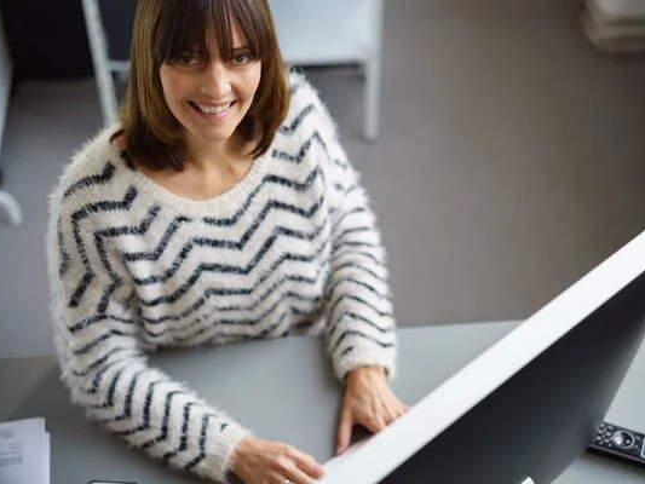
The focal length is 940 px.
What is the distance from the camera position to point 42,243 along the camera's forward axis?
2.26m

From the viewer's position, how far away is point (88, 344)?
3.69 ft

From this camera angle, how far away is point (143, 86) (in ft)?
3.35

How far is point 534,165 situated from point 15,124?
1.39m

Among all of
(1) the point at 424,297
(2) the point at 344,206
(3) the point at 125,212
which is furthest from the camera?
(1) the point at 424,297

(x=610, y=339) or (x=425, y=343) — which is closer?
(x=610, y=339)

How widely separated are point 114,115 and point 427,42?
976 mm

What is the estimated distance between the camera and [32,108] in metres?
2.57

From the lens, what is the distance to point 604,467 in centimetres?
109

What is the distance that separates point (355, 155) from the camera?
248cm

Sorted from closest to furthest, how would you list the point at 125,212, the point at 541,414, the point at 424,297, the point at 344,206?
the point at 541,414, the point at 125,212, the point at 344,206, the point at 424,297

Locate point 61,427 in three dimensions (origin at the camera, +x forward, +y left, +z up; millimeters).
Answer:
(1144, 318, -226)

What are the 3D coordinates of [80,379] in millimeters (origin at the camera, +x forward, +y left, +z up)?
(1133, 292, -166)

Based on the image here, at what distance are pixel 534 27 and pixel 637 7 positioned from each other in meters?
0.32

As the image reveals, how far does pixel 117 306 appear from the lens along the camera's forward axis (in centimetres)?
113

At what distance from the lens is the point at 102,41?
2.25 metres

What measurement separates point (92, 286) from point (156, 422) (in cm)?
18

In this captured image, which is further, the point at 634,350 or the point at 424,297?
the point at 424,297

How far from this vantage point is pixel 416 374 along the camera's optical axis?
3.92ft

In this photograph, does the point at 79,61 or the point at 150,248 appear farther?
the point at 79,61

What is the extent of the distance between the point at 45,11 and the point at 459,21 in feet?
4.02

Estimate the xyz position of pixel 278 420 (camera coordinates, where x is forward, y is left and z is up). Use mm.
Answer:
(1142, 53, -217)

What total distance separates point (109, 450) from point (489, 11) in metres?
2.18
